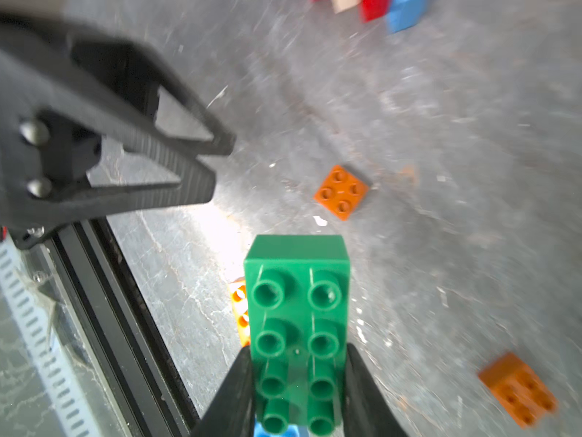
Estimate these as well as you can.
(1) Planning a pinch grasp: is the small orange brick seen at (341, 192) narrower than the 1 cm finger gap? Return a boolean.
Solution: false
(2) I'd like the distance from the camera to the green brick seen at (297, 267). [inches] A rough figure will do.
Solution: Roughly 3 in.
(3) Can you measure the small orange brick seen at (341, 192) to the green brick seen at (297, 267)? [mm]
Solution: approx 130 mm
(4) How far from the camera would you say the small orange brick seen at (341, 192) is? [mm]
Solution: That's 195 mm.
